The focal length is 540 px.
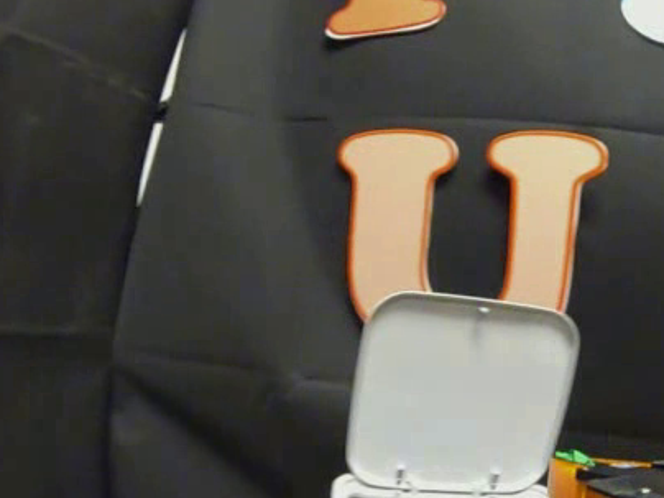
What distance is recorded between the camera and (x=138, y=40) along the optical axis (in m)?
0.78

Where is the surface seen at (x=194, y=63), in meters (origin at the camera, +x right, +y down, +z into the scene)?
(-0.243, -0.367, 0.841)

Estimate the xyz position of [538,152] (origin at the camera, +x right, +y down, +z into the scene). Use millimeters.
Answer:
(256, -146, 620)

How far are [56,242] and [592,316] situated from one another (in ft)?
2.36

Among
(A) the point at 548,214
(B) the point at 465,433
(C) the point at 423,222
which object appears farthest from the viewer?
(C) the point at 423,222

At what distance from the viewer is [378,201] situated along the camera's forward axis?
2.417 feet

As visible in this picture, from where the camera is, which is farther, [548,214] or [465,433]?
[548,214]

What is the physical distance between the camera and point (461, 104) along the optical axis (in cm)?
70.0

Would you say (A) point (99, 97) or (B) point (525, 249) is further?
(A) point (99, 97)

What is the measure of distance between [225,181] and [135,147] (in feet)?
0.57

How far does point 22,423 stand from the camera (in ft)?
1.96

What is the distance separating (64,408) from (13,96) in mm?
502

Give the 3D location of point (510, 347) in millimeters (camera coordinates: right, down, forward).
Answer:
(173, 107, 479)

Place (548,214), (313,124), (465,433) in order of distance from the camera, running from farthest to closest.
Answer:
(313,124), (548,214), (465,433)

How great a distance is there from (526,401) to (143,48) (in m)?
0.83

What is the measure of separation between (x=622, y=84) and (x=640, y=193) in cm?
17.8

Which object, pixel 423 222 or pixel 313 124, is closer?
pixel 423 222

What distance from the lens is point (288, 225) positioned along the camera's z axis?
782mm

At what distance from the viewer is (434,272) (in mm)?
690

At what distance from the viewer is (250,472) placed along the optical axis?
738mm

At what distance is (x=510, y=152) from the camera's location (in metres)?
0.64

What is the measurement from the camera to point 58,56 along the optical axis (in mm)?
647

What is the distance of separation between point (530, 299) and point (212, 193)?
49.5 cm
